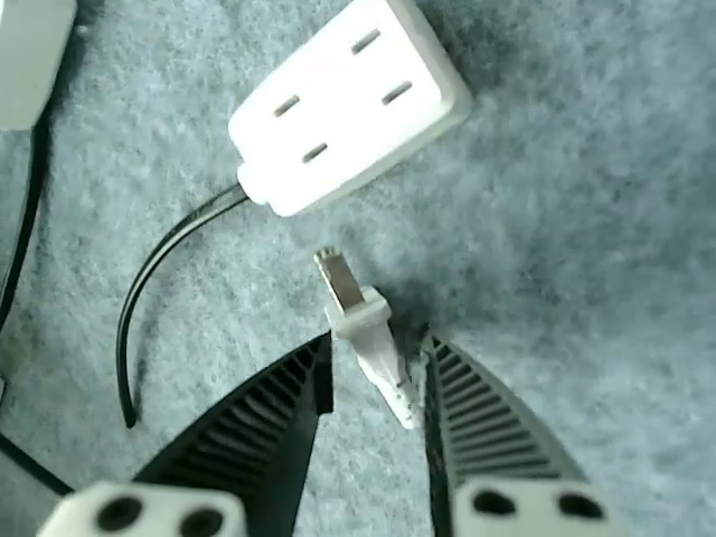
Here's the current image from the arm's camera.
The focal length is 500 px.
**Question:** depth from camera for the white two-prong plug @ <363, 329>
In centimetres, please. Just the number.
**Answer:** 12.8

**Question:** depth from camera for the surface at <643, 417>
In centimetres, please. Just the number.
**Answer:** 12.0

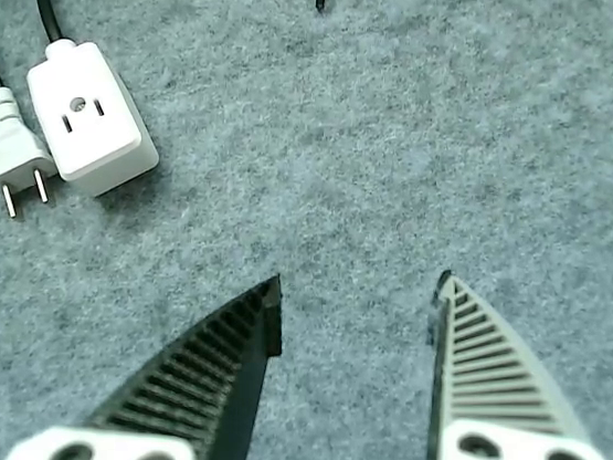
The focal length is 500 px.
**Question:** depth from camera for the loose plug @ <16, 155>
In centimetres, please. Just the number.
**Answer:** 17.6

**Question:** depth from camera for the surface at <557, 405>
In centimetres, please. Just the number.
**Answer:** 8.8

